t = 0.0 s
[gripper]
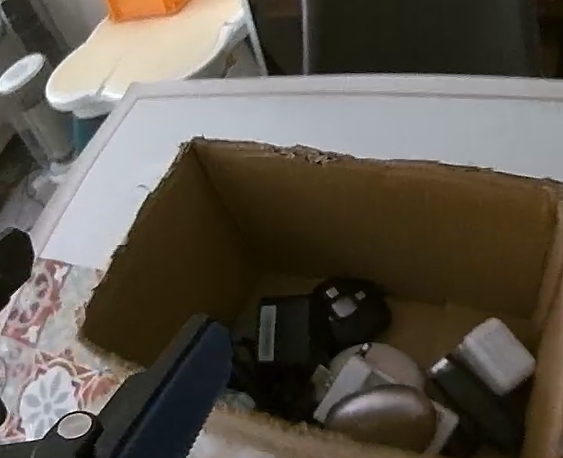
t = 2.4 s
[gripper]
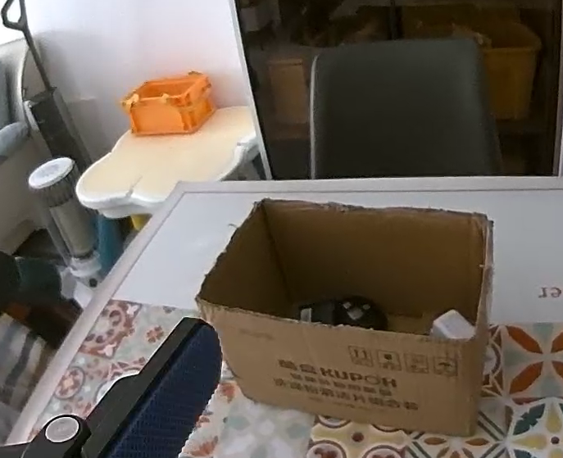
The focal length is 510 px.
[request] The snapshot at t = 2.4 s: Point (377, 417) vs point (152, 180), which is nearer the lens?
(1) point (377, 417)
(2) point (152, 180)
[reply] (1)
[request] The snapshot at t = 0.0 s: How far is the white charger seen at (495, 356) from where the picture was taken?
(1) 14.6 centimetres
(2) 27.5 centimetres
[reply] (2)
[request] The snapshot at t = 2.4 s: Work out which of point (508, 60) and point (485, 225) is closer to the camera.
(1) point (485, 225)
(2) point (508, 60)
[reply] (1)
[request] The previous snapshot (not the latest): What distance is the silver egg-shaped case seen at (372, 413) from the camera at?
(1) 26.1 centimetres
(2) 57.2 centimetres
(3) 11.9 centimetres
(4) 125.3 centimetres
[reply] (1)
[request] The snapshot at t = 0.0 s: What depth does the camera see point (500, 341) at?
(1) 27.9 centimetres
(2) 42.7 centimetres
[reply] (1)
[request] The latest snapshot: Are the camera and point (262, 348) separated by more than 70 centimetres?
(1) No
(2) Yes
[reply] (1)
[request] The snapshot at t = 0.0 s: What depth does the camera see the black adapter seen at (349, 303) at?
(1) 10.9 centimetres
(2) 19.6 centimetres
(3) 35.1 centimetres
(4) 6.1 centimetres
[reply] (3)
